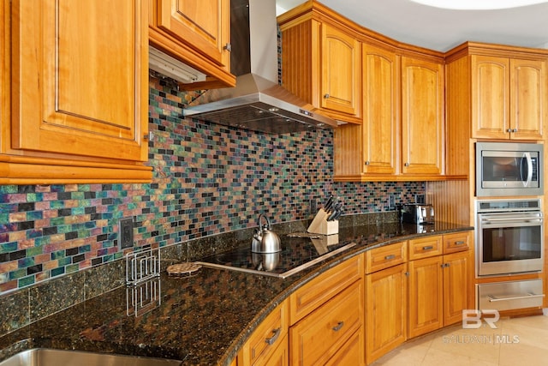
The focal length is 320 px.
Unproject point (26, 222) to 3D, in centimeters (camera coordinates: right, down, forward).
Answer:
(-76, 12, 99)

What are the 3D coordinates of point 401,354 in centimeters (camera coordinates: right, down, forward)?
(96, 129, 242)

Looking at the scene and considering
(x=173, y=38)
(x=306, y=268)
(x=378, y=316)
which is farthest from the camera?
(x=378, y=316)

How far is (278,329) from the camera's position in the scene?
1229 millimetres

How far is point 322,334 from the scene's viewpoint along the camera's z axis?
1576mm

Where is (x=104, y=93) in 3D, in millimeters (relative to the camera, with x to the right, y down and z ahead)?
(-419, -223, 796)

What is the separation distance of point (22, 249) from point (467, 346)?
294 centimetres

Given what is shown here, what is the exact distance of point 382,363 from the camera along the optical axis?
7.55ft

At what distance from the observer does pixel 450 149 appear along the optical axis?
3.04 metres

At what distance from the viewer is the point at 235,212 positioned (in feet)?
6.64

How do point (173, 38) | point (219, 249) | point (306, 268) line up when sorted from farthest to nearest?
point (219, 249), point (306, 268), point (173, 38)

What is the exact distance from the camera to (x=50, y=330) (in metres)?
0.91

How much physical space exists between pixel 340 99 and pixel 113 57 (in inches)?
73.3

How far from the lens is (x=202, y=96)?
1.68 m

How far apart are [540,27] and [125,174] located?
11.8 ft

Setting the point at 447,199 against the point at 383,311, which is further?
the point at 447,199

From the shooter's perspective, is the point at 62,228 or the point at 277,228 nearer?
the point at 62,228

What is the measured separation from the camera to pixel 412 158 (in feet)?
9.55

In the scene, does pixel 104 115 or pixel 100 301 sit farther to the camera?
pixel 100 301

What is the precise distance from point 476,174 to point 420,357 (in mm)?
1619

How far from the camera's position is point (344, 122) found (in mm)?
2510

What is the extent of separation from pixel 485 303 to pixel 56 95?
339 cm

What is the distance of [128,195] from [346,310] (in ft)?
4.41
